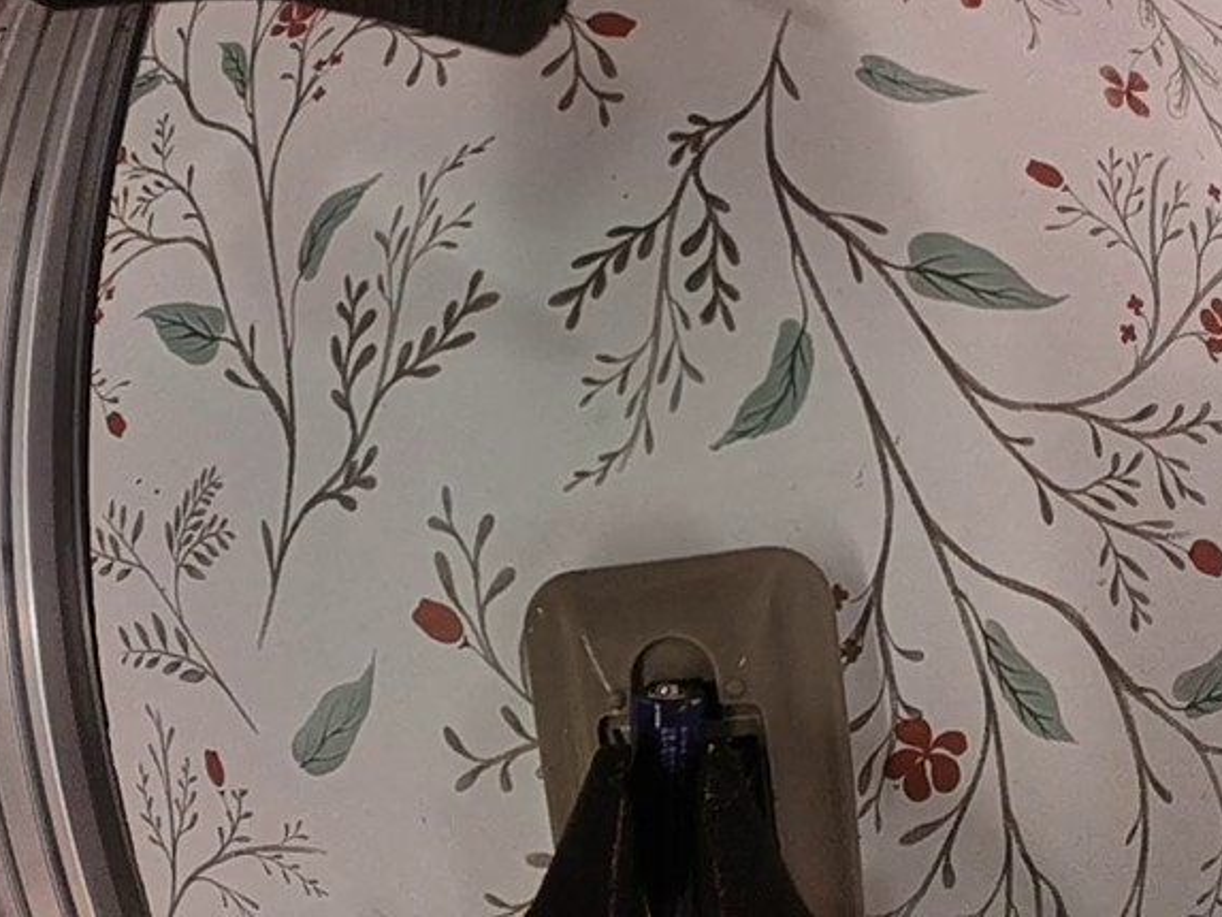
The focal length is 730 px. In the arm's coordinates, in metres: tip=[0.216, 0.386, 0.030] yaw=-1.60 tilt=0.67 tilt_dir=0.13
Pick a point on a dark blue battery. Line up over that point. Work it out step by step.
Dark blue battery: pixel (670, 715)
Going straight down, the gripper lands at: (665, 772)
Gap right in the image ~ 0.002 m
Gap up in the image ~ 0.010 m
Image right, in the arm's axes = (cos(yaw), sin(yaw)) = (cos(-1.60), sin(-1.60)) = (-0.029, -1.000)
Image up, in the arm's axes = (-sin(yaw), cos(yaw)) = (1.000, -0.029)
Move = gap right * image right + gap up * image up = 0.002 * (-0.029, -1.000) + 0.010 * (1.000, -0.029) = (0.010, -0.002) m
New position = tip + move = (0.216, 0.386) + (0.010, -0.002) = (0.226, 0.384) m
Length of the move = sqrt(0.010**2 + (-0.002)**2) = 0.010 m
Already lined up (within 0.02 m)? 0.010 < 0.02, so yes
